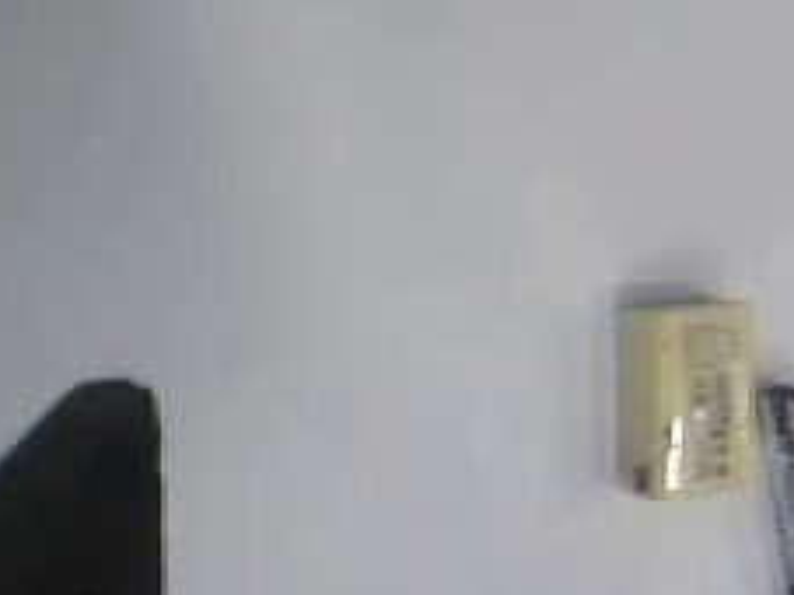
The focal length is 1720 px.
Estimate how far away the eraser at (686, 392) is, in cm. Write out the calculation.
True size: about 2.6 cm
Edges: (613, 392), (757, 392)
Size in pixels = 757 - 613 = 144 px
Distance from the camera = focal length * true size / size in pixels = 1720 * 2.6 / 144 = 31.1 cm
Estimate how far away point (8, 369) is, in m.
0.24
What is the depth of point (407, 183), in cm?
28.1
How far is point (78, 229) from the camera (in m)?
0.25
